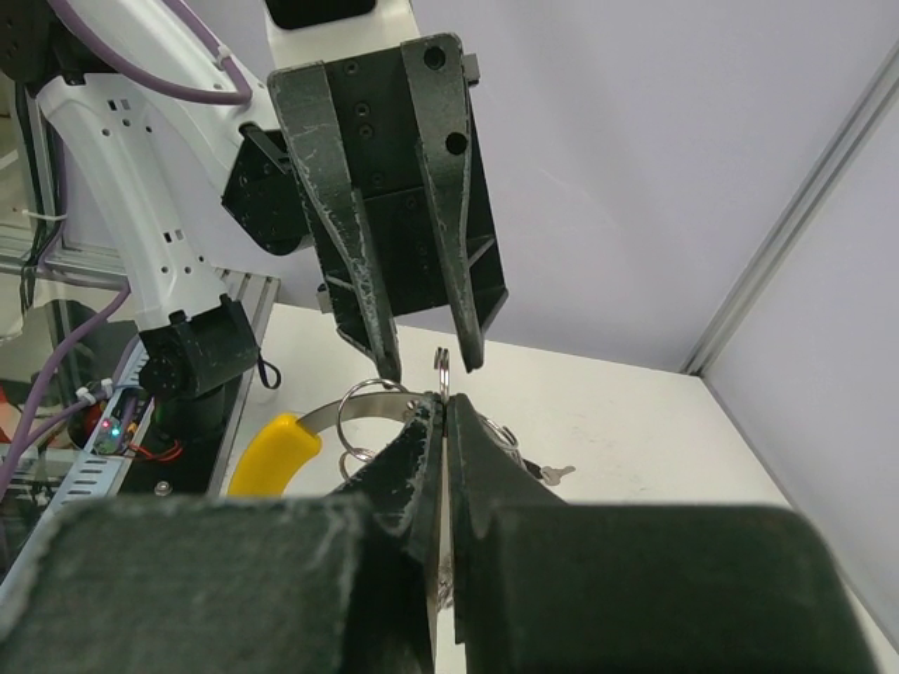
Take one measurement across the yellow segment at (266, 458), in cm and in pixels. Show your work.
Real span ≈ 1.6 cm
Endpoints: (250, 444), (289, 479)
Span in pixels = sqrt((289 - 250)^2 + (479 - 444)^2) = 52 px
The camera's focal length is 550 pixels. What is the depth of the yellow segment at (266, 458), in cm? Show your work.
Depth = focal length * real span / span in pixels = 550 * 1.6 / 52 = 16.9 cm
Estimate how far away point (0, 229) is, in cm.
70.5
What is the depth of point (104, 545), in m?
0.032
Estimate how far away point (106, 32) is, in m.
0.350
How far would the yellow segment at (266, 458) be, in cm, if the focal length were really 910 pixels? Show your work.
Depth = focal length * real span / span in pixels = 910 * 1.6 / 52 = 28.0 cm
